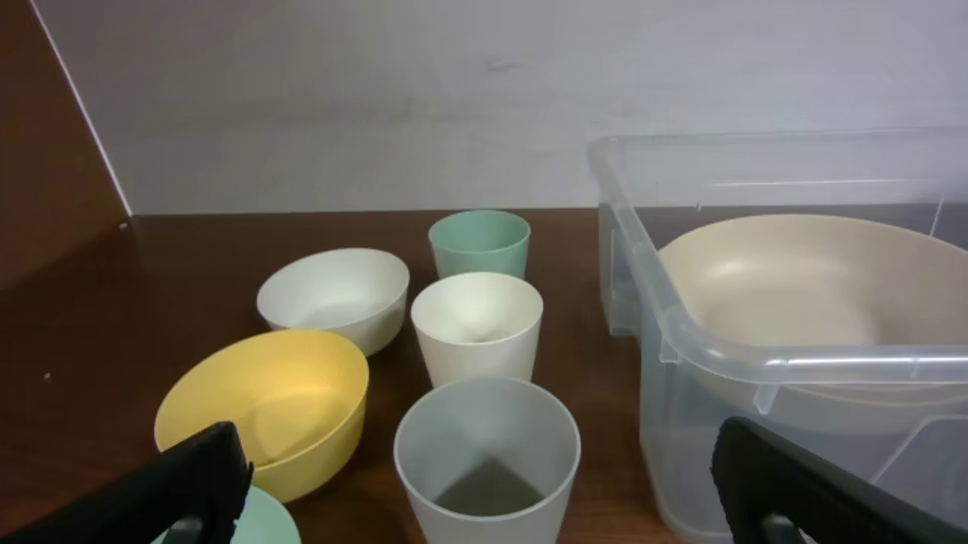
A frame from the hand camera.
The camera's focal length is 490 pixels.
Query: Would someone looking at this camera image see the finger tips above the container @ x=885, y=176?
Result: no
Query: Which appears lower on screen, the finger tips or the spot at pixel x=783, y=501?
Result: the spot at pixel x=783, y=501
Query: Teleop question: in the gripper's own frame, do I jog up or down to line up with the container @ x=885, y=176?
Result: down
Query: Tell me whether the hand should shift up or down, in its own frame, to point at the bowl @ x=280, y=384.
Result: down
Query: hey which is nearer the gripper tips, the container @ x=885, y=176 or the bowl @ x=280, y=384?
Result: bowl
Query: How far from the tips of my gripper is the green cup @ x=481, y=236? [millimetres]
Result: 321
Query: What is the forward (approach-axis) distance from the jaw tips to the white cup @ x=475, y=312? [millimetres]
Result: 215
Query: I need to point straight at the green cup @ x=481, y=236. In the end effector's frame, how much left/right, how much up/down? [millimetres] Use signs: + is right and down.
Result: -4, 81
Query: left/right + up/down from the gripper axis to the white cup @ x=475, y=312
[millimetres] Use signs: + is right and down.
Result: -7, 97
